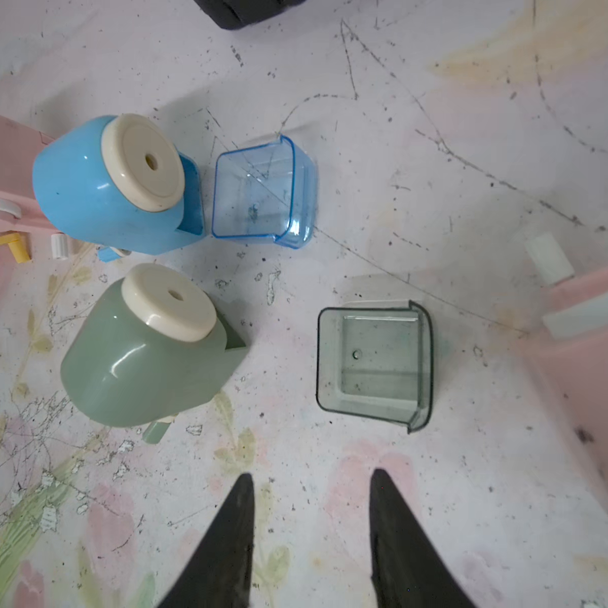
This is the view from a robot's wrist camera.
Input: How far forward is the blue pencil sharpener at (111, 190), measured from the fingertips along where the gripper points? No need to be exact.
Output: ~5 in
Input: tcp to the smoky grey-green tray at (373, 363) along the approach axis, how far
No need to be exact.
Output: ~4 in
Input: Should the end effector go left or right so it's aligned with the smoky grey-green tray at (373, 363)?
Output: Right
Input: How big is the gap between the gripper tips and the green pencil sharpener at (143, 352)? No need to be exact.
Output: ~4 in
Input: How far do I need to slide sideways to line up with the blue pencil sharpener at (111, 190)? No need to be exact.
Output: Left by 4 in
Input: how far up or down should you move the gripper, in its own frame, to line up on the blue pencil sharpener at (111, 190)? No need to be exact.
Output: Up by 2 in
